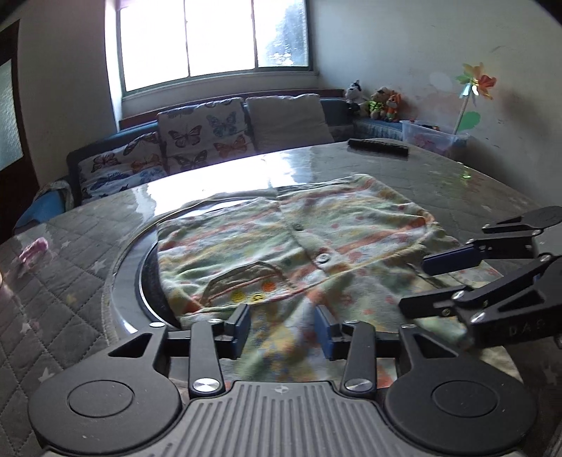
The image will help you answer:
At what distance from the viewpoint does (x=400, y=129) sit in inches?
63.28

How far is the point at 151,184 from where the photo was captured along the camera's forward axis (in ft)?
1.628

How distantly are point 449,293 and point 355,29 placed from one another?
8.704 ft

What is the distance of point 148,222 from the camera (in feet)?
1.153

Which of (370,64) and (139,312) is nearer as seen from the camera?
(139,312)

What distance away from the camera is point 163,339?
0.276ft

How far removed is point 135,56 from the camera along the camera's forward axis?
1715mm

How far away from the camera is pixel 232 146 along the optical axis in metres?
1.655

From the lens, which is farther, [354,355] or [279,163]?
[279,163]

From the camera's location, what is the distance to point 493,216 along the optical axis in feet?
1.044

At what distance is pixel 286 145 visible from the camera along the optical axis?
5.883ft

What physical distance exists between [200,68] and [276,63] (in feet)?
2.788

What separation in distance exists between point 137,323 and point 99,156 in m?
1.704

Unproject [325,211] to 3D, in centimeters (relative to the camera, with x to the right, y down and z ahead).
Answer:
(5.6, -4.8, 34.2)

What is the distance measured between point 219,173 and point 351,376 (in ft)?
1.619

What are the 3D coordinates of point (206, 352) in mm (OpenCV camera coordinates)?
(-26, 35, 79)

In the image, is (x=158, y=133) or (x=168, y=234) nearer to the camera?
(x=168, y=234)

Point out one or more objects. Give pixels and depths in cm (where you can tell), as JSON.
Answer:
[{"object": "round inset ring", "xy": [130, 281]}, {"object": "pale green shirt", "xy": [299, 243], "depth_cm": 28.1}]
